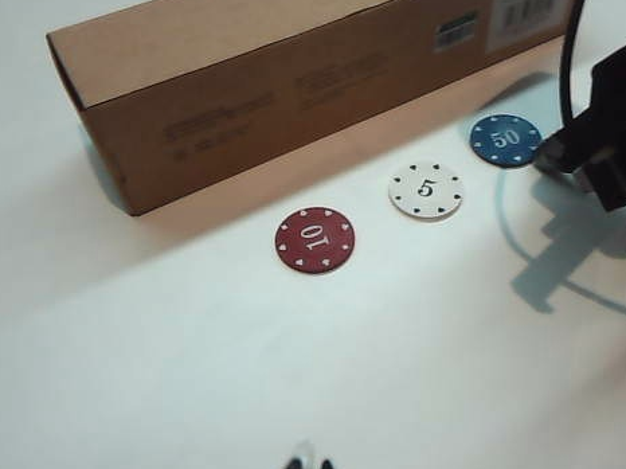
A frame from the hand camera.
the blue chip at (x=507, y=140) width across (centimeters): 3.6
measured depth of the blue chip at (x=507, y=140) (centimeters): 33.0
